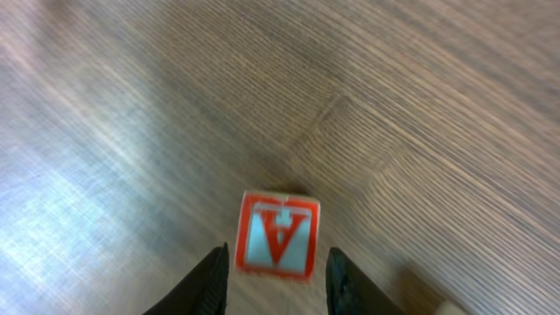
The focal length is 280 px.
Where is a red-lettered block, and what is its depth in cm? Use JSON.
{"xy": [278, 219], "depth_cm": 10.6}
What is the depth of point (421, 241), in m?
0.13
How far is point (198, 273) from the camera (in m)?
0.07
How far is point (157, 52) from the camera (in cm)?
14.7
